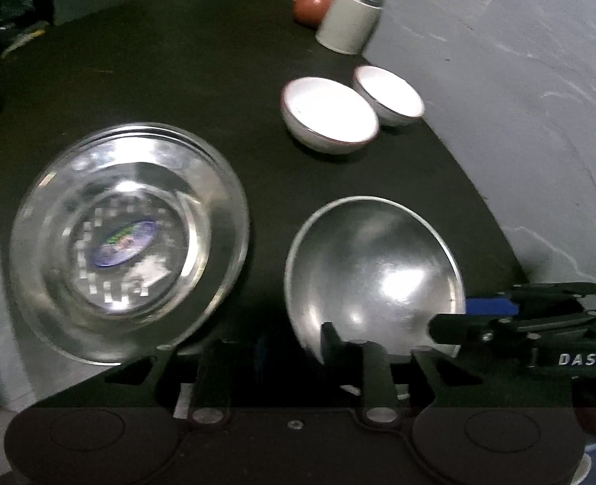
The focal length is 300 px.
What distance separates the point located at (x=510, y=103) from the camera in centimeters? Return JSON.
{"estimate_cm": 23.8}
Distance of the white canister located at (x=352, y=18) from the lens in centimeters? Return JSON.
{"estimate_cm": 30.2}
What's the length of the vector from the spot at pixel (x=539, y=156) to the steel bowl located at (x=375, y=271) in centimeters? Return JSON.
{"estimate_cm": 24.6}
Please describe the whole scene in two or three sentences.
A dark table with a curved edge holds a wide shiny metal dish, a metal bowl and two small bowls that are white inside. A pale cylindrical container and part of a reddish round object are near the top edge. Black gripper parts cover the bottom of the view, and a grey surface with pale veins is on the right.
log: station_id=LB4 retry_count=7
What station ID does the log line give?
The station ID is LB4.
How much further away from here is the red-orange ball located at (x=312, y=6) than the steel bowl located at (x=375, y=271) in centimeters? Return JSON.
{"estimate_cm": 13.5}
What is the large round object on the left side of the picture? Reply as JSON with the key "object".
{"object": "shiny metal dish with a sticker in the middle"}
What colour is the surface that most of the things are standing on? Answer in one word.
Black
